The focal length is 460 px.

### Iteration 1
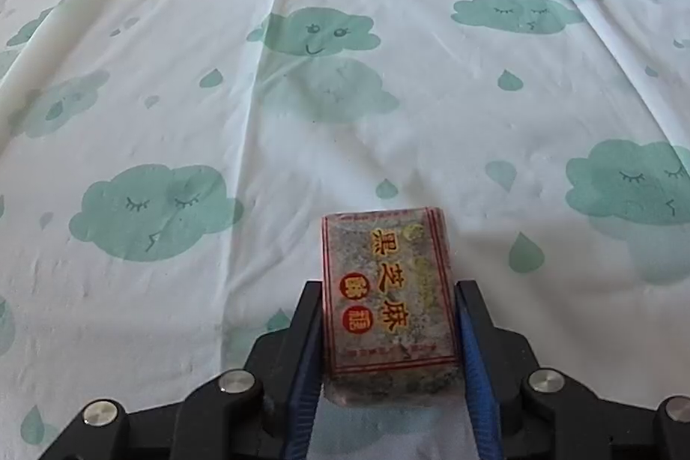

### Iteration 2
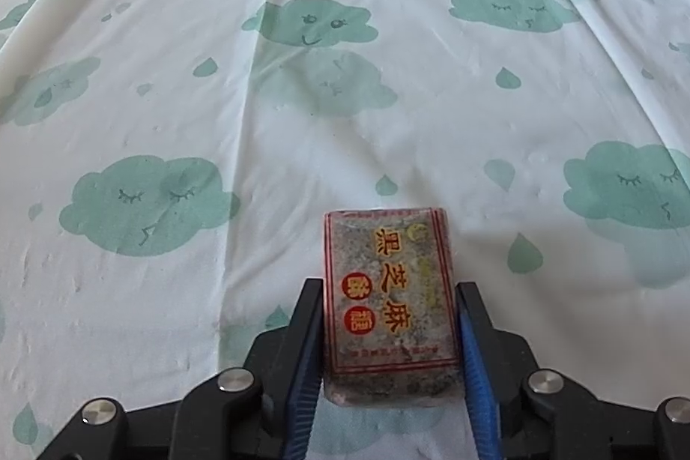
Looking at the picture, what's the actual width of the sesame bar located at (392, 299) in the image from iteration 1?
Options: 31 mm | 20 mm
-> 31 mm
